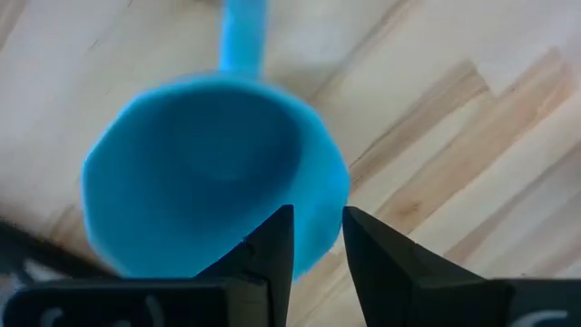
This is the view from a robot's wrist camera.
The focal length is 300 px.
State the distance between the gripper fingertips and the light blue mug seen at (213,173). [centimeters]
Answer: 8.2cm.
